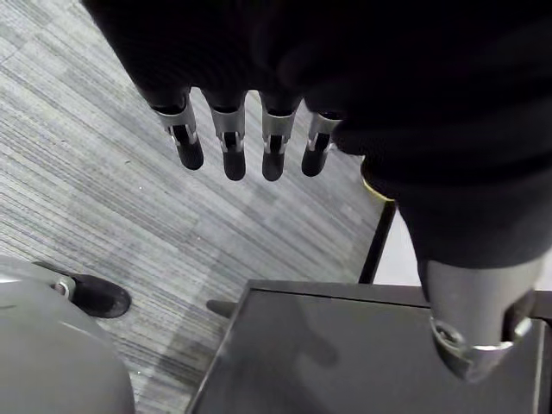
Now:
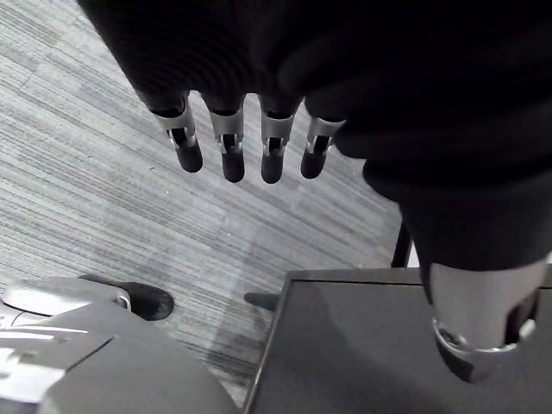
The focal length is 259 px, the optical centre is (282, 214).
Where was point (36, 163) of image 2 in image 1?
[5, 139]
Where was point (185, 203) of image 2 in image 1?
[158, 202]
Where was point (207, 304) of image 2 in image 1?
[166, 306]
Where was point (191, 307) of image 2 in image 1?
[148, 308]
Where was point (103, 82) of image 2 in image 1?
[91, 70]
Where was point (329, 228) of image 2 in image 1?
[301, 244]
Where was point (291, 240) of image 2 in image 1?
[261, 251]
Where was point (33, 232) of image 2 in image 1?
out of view
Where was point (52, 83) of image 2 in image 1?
[36, 62]
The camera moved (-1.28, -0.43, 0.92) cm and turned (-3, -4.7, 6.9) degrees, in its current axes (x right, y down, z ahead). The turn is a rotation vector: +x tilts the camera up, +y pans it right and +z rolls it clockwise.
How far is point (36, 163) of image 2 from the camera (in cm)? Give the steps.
Match in image 1: (5, 139)
Lens distortion: small
Corrected for the turn = (5, 139) rotated by (3, 4.7, -6.9) degrees = (37, 161)
Shift in y = 161 - 163 = -2 px, too small to triangulate
Depth: about 50.5 cm
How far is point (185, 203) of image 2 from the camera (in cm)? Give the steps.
Match in image 1: (158, 202)
Lens distortion: small
Corrected for the turn = (158, 202) rotated by (3, 4.7, -6.9) degrees = (182, 202)
Shift in x = 182 - 185 = -3 px, too small to triangulate
Depth: about 60.2 cm
